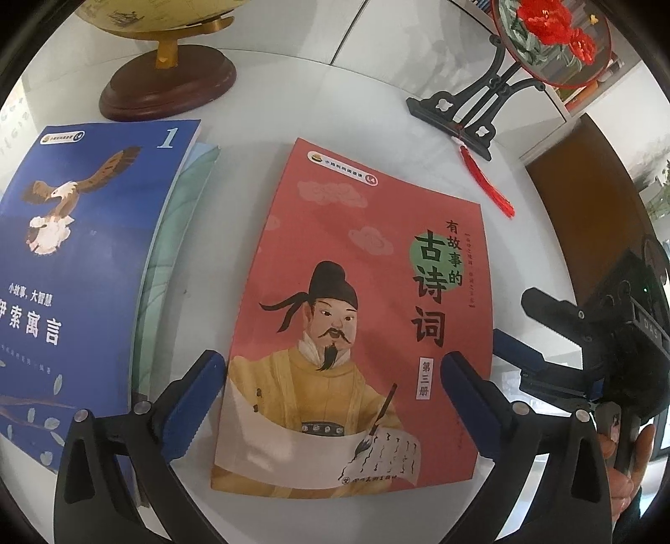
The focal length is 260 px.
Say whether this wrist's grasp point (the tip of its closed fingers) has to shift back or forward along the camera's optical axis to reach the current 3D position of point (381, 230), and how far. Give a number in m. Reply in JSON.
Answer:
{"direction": "forward", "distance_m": 0.036}

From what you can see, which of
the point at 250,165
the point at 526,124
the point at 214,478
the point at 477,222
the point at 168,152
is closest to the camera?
the point at 214,478

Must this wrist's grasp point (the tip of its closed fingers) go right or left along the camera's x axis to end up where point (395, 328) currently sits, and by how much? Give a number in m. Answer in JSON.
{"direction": "right", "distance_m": 0.037}

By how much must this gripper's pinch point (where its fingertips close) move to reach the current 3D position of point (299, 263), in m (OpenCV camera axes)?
(-0.018, -0.043, 0.009)

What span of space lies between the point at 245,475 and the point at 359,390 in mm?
75

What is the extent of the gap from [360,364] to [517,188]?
0.426 meters

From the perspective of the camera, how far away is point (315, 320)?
131 millimetres

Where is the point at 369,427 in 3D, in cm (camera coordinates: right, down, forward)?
(2.0, 8.0, 12.0)

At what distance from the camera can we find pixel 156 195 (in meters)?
0.109

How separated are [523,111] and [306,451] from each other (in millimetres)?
586

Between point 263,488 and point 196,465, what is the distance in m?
0.034

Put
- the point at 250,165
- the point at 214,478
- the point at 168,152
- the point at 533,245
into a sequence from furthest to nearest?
the point at 533,245, the point at 250,165, the point at 168,152, the point at 214,478

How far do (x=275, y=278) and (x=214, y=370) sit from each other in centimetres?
5.7

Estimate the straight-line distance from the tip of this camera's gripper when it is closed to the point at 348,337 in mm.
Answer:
10

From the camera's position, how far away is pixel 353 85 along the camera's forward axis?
245mm

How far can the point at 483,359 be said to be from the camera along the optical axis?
148mm

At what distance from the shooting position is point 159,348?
0.100 m

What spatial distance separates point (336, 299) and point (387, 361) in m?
0.045

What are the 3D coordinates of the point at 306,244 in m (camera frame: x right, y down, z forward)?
(-0.014, -0.020, 0.144)

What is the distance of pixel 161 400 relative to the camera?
0.064m

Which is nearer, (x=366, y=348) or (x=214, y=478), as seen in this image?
(x=214, y=478)

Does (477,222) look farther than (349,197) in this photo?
Yes

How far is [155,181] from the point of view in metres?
0.111

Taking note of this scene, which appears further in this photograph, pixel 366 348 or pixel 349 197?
pixel 349 197

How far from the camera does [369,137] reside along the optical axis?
211 millimetres

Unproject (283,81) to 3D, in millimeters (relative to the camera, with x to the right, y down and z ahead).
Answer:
(-49, -200, 201)

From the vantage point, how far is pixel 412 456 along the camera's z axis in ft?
0.395
